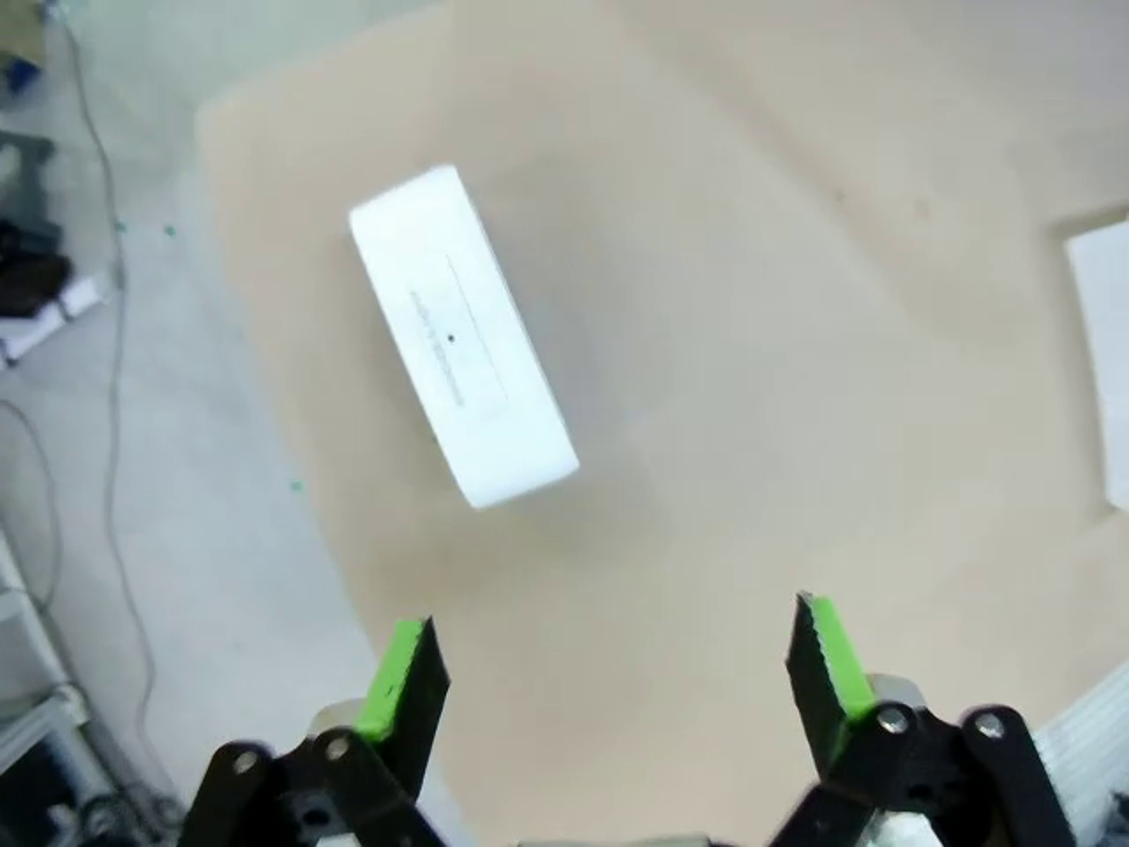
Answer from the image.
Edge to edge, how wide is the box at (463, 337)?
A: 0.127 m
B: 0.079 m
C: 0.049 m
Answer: C
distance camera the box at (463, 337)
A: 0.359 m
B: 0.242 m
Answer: B
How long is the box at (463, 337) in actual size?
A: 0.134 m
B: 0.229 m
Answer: A
